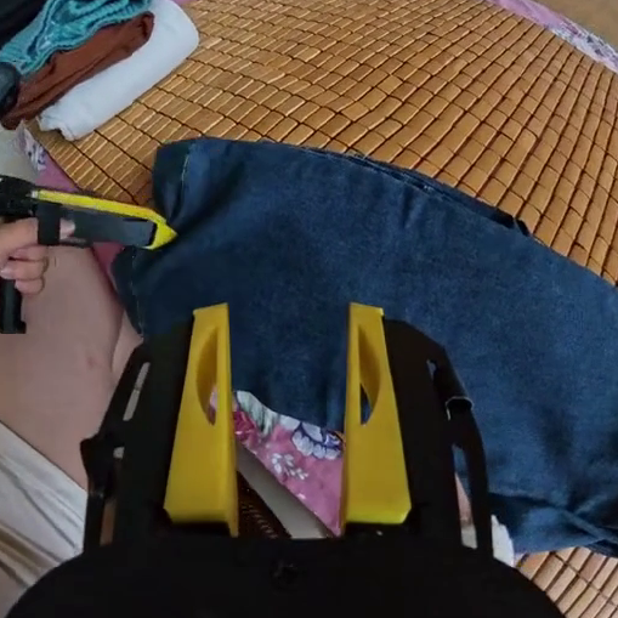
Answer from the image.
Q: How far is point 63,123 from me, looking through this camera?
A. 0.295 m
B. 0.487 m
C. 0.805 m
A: B
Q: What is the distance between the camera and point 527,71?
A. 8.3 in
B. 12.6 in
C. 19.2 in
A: C
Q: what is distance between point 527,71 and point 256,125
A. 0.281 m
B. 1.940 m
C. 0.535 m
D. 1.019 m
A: C
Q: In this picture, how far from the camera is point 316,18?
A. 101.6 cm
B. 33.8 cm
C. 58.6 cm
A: C
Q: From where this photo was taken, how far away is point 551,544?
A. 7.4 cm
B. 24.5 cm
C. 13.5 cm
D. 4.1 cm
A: B
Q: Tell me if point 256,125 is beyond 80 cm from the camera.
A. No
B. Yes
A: A
